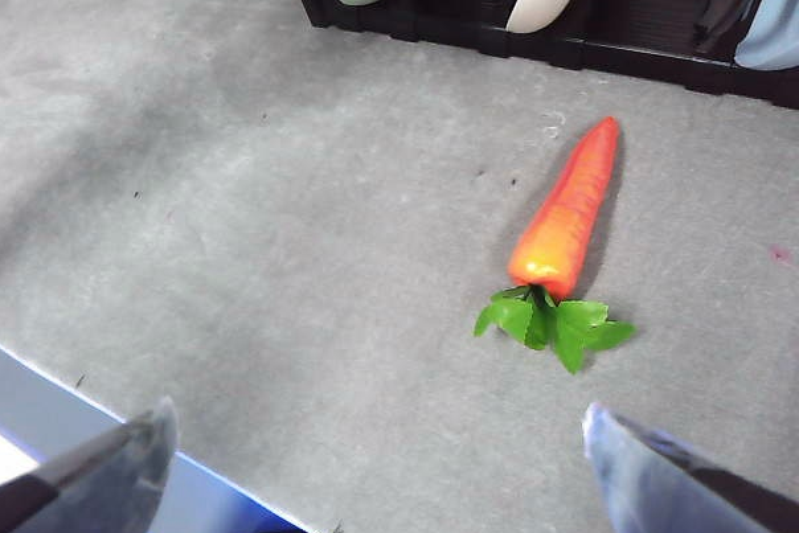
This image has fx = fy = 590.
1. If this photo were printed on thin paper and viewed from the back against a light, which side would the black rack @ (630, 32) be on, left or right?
left
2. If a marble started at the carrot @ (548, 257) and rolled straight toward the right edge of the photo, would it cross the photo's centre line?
no
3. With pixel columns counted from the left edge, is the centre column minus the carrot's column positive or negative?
negative
